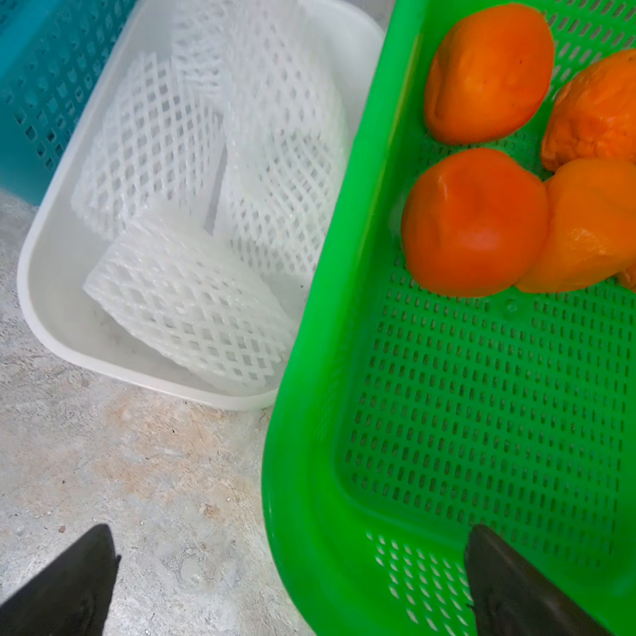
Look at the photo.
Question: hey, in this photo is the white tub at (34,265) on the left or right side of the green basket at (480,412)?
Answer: left

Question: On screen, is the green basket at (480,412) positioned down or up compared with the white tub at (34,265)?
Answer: down

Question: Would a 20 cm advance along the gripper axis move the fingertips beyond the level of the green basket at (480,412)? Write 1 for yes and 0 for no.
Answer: 1

